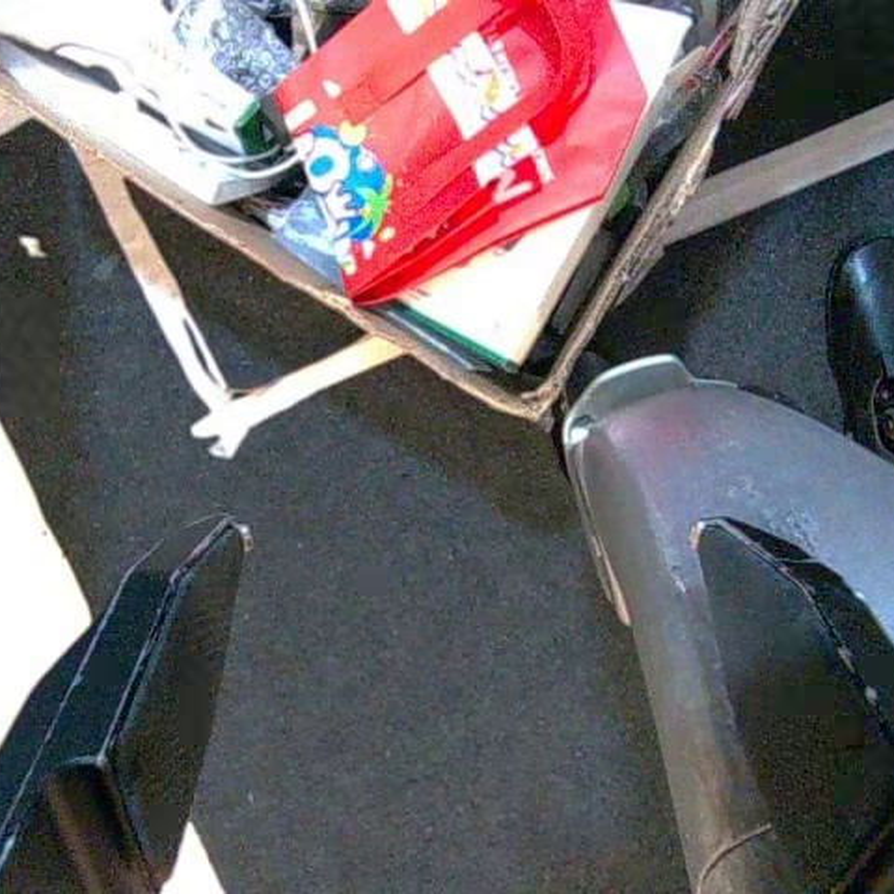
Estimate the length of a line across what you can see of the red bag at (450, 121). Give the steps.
Physical size: about 19.6 cm
Edges: (310, 178), (626, 51)
Size in the image = sqrt((626 - 310)^2 + (178 - 51)^2) = 341 px
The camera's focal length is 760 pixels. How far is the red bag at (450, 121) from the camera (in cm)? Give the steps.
Depth = focal length * physical size / size in the image = 760 * 19.6 / 341 = 43.7 cm
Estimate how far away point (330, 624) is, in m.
0.651
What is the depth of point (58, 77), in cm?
49.3
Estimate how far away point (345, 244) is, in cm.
46.0
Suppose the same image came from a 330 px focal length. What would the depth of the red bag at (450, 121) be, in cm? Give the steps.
Depth = focal length * physical size / size in the image = 330 * 19.6 / 341 = 19.0 cm
